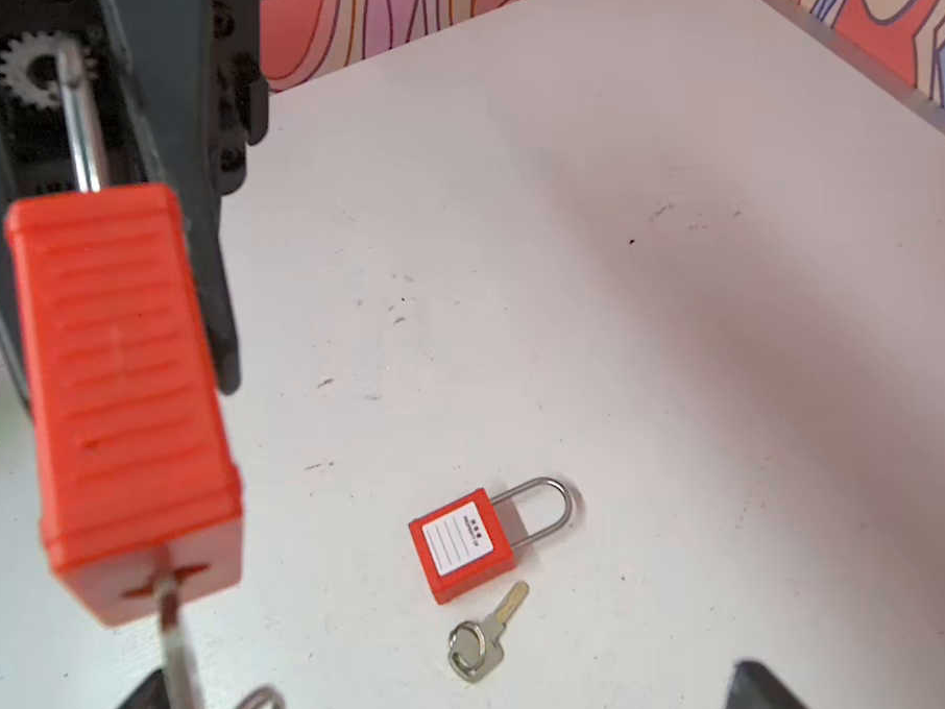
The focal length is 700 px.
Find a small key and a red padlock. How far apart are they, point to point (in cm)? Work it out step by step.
Small key: at (475, 637), depth ≈ 35.2 cm
Red padlock: at (460, 537), depth ≈ 36.5 cm
Offset across the image ≈ 4.3 cm
Depth offset = 36.5 − 35.2 = 1.3 cm
Distance = √(offset across the image² + depth offset²) = √(4.3² + 1.3²) = 4.5 cm
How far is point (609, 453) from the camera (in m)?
0.40
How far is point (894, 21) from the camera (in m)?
0.56
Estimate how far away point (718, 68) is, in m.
0.59
